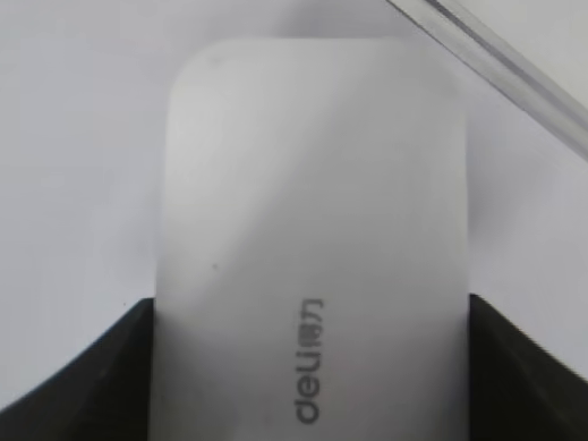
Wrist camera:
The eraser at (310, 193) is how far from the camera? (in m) Estimated at 0.105 m.
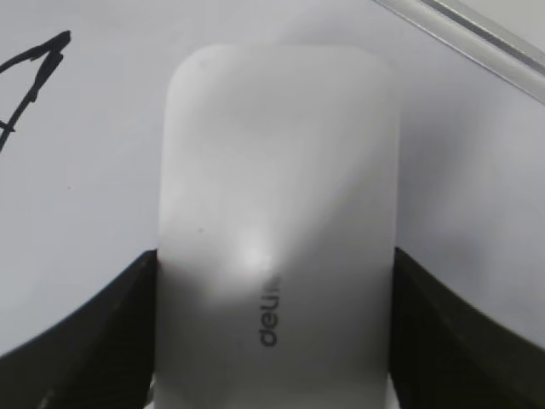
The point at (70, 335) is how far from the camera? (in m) Estimated at 0.077 m.
